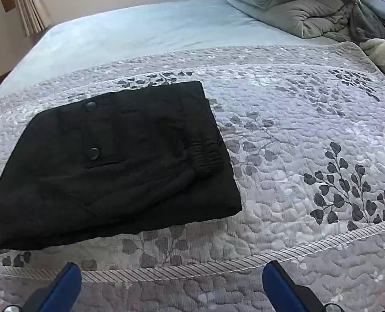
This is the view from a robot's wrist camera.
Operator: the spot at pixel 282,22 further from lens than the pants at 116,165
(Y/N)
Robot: Y
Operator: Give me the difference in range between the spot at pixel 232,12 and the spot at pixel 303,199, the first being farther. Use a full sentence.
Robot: In this image, the spot at pixel 232,12 is behind the spot at pixel 303,199 by roughly 62.7 centimeters.
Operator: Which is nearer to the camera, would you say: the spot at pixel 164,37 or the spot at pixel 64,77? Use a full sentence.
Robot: In the depth comparison of the spot at pixel 164,37 and the spot at pixel 64,77, the closer one is the spot at pixel 64,77.
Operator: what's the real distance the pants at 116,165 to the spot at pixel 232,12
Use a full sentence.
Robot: The Euclidean distance from the pants at 116,165 to the spot at pixel 232,12 measures 99.3 centimeters.
